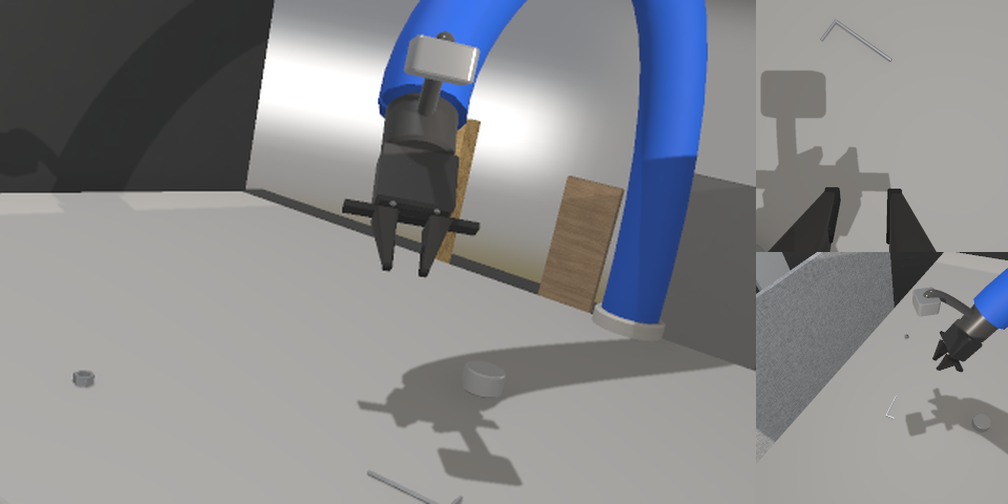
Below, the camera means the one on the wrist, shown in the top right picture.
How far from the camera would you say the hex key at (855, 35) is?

approx. 10.1 inches

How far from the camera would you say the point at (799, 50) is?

approx. 10.2 inches

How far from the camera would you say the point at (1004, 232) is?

approx. 9.9 inches

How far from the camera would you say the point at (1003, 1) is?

approx. 10.1 inches

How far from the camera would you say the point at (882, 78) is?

approx. 10.1 inches

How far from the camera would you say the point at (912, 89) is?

approx. 10.1 inches

